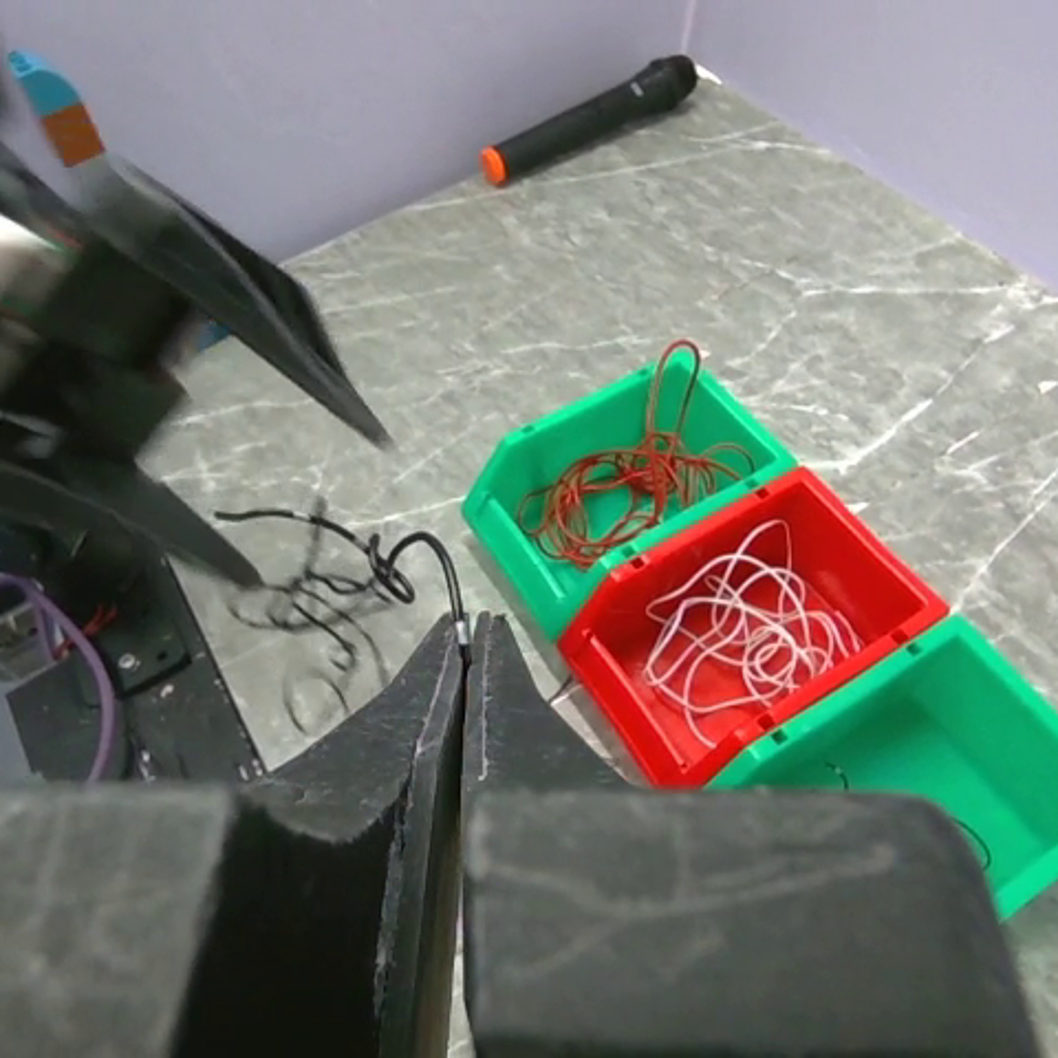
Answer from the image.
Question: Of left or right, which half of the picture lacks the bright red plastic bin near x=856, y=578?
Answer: left

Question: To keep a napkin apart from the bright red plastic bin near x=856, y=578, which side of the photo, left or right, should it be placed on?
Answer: left

